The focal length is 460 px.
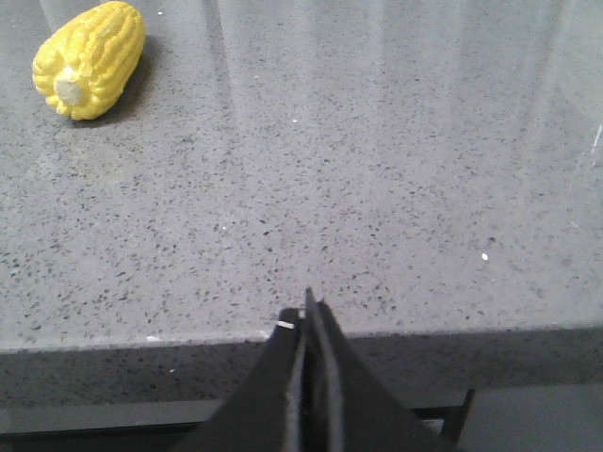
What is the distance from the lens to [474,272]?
0.18 meters

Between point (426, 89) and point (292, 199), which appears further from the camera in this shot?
point (426, 89)

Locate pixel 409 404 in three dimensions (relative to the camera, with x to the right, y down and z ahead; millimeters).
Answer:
(43, 74, 182)

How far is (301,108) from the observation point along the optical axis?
12.04 inches

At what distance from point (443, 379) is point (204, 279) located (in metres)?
0.10

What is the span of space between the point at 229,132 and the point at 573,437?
0.23 meters

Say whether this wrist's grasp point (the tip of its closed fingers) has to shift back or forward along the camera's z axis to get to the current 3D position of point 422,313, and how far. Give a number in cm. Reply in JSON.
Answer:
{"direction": "forward", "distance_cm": 5.3}

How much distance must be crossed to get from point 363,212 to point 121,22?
24.2 cm

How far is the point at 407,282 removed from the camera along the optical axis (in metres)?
0.18

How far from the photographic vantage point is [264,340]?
16.4 cm

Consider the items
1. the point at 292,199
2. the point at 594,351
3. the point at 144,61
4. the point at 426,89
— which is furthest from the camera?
the point at 144,61

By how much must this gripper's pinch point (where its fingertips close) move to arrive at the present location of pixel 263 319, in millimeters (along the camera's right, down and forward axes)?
(-16, 7, 54)

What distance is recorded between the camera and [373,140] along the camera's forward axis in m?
0.27

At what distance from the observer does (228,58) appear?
38.5 centimetres

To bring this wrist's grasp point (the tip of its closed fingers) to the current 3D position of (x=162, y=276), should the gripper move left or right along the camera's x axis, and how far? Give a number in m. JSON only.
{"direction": "left", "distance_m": 0.059}

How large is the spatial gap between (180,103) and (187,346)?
204mm

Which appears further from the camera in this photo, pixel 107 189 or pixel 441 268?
pixel 107 189

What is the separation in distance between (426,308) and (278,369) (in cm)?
10.2

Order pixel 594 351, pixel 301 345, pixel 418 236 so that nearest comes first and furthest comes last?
pixel 301 345
pixel 594 351
pixel 418 236

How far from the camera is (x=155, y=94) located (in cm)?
33.4

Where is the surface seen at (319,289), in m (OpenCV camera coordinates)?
(0.008, 0.029, 0.181)

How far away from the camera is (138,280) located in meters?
0.19

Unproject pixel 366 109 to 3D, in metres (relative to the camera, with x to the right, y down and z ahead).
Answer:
(0.044, -0.068, 0.301)

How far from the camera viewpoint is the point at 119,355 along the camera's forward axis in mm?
165

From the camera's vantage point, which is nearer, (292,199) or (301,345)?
(301,345)

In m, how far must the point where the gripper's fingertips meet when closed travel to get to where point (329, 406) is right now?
0.04

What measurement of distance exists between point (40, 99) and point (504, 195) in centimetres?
31.5
